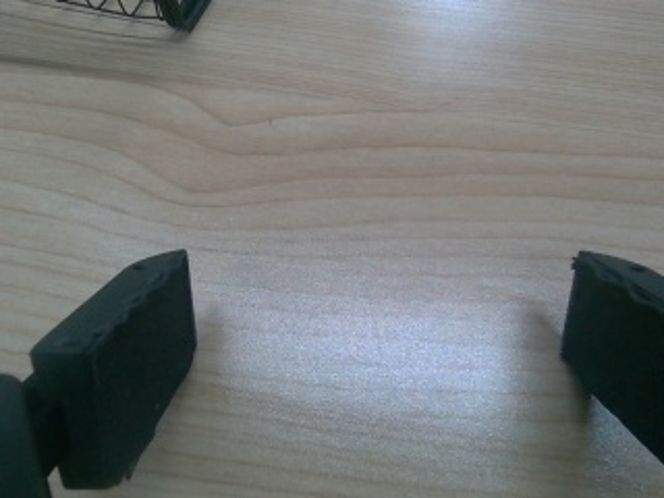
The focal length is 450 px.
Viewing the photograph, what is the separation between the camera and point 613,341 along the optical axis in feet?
0.25

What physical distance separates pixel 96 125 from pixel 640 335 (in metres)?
0.15

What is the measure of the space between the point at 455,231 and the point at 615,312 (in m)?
0.05

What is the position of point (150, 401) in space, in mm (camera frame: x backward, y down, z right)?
(-73, 25, -29)

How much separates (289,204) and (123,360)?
2.60 inches

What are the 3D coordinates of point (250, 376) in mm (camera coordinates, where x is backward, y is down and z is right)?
(-101, 29, -18)

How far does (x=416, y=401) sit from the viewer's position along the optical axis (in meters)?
0.10

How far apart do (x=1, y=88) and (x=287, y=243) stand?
0.360 ft

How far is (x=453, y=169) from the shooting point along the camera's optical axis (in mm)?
127

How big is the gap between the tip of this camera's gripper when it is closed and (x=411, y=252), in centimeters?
1.2

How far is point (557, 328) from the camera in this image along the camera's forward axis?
4.17 inches

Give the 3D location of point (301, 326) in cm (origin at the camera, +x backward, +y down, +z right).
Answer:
(-10.7, 1.8, -0.7)

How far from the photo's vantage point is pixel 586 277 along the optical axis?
81 millimetres

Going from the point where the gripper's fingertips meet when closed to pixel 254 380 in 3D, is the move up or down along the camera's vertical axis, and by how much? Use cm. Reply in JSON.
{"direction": "down", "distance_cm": 2.3}

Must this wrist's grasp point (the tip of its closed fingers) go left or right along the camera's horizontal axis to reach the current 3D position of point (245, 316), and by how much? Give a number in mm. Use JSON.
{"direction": "left", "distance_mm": 31}

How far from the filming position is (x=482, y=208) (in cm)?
12.1

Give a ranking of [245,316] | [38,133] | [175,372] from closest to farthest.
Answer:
[175,372], [245,316], [38,133]

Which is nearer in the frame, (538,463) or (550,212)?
(538,463)

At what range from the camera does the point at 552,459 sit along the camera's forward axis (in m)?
0.09

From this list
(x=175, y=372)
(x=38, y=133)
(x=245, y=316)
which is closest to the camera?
(x=175, y=372)

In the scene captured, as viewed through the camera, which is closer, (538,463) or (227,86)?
(538,463)

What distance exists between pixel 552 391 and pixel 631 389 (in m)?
0.03

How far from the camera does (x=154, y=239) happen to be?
0.12m

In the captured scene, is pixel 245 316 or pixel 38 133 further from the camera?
pixel 38 133

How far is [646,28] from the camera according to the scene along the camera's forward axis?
0.15m

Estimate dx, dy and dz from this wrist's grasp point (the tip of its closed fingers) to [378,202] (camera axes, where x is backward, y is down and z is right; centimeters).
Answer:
(-1.0, -1.9, 0.2)

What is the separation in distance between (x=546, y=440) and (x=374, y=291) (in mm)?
49
